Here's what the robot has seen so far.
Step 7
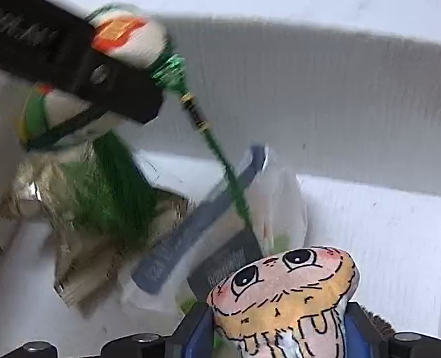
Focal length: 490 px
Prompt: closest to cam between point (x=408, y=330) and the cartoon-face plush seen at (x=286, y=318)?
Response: The cartoon-face plush seen at (x=286, y=318) is in front.

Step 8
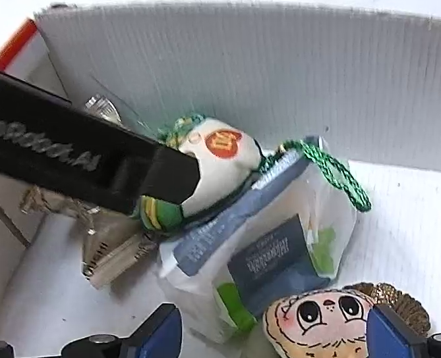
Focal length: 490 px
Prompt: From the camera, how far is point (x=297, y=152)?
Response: 231 mm from the camera.

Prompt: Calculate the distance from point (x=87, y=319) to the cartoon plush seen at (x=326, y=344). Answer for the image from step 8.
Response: It comes to 141 mm.

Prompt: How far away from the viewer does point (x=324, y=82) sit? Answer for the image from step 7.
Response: Estimated at 253 mm.

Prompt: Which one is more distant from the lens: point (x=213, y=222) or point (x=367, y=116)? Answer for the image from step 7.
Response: Point (x=367, y=116) lies farther out.

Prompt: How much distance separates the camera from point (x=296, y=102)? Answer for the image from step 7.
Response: Looks like 269 mm.

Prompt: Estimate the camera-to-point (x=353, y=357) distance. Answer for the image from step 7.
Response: Its depth is about 106 mm.

